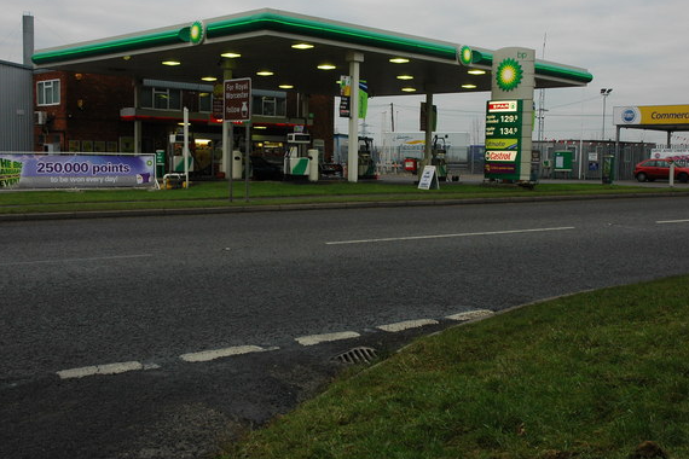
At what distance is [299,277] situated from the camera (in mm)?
7765

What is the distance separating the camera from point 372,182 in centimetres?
2893

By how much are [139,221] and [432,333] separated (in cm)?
992

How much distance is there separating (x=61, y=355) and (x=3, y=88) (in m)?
37.0

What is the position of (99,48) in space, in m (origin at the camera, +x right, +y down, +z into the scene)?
(-10.29, -7.60, 27.60)

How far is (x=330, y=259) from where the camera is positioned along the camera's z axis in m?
8.99

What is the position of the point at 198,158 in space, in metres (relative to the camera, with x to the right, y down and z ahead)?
(-8.18, -3.97, 36.86)

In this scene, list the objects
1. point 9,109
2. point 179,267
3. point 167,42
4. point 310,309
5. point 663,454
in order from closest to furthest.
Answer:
point 663,454 → point 310,309 → point 179,267 → point 167,42 → point 9,109

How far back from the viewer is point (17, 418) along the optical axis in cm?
378

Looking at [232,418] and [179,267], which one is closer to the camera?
[232,418]

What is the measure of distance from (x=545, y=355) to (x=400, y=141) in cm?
5875

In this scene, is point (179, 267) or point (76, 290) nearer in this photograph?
point (76, 290)

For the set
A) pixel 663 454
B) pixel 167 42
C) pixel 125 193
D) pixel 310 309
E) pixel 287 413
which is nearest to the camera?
pixel 663 454

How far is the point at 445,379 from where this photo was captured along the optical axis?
152 inches

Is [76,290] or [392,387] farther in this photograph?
[76,290]

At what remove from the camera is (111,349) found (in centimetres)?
503

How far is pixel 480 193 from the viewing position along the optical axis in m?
21.7

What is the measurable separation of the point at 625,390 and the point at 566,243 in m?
7.69

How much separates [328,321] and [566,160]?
44.0 m

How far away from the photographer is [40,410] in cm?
389

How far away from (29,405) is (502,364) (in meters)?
2.87

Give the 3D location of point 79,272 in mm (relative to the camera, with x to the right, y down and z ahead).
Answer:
(-3186, 515, 7905)

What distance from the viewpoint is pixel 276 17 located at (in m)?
21.5
